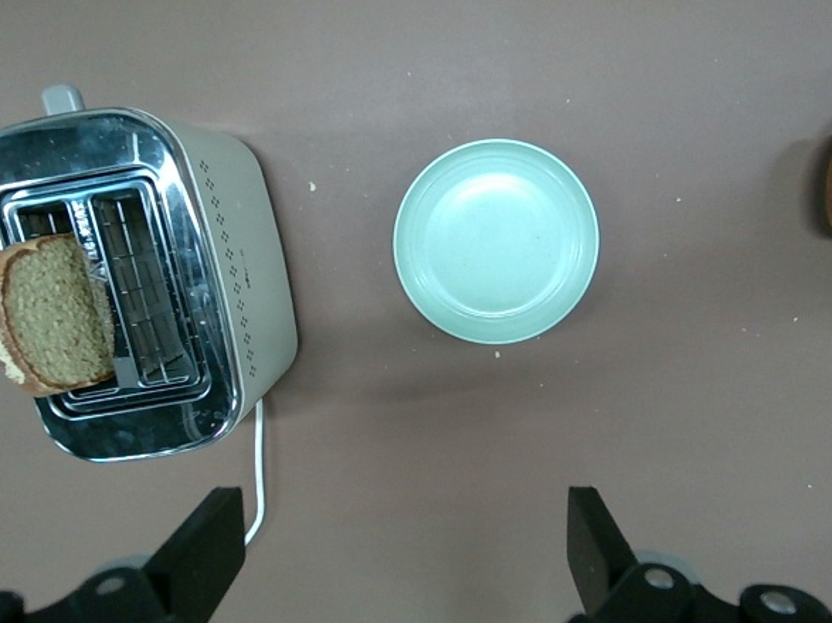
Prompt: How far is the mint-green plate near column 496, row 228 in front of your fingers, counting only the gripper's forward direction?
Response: 15.3 inches

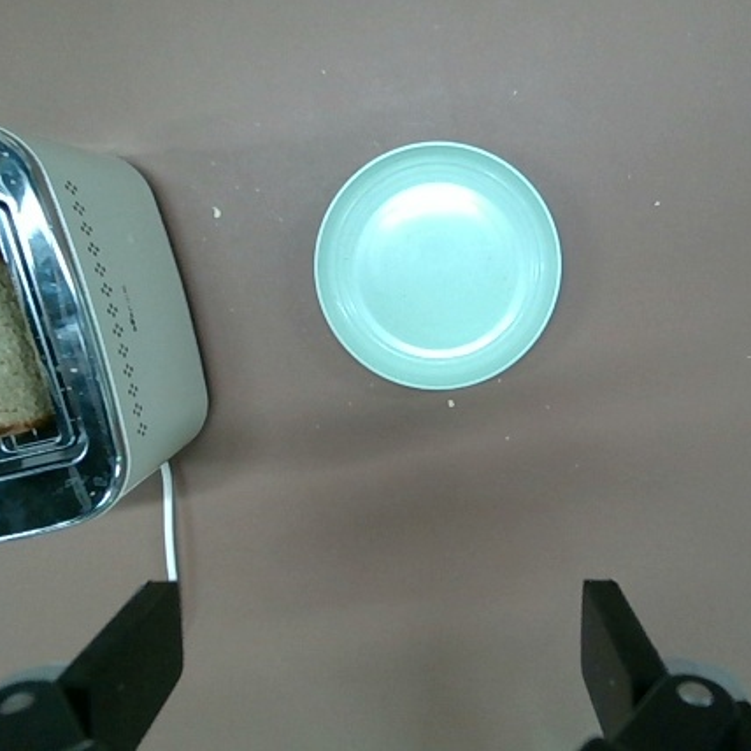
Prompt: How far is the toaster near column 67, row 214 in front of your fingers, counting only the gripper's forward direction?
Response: 9.8 inches

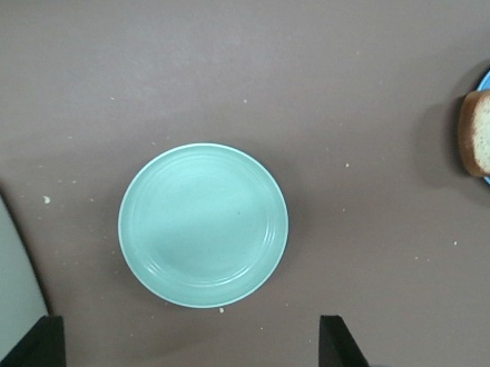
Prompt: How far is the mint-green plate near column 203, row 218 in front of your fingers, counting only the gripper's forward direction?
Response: 13.9 inches

